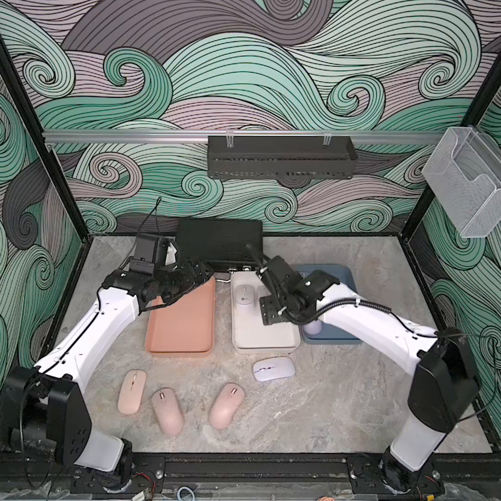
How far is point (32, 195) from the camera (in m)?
0.965
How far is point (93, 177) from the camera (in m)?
1.106
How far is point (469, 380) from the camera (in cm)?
48.4
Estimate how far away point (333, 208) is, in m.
1.208
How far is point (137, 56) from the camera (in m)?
0.826
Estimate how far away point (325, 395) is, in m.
0.870
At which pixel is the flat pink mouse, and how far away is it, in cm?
(133, 389), 85.8 cm
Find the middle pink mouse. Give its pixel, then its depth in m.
(166, 404), 0.826 m
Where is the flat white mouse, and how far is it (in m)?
(264, 368), 0.890 m
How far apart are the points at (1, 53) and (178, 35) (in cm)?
42.1
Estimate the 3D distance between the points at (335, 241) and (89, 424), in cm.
101.2
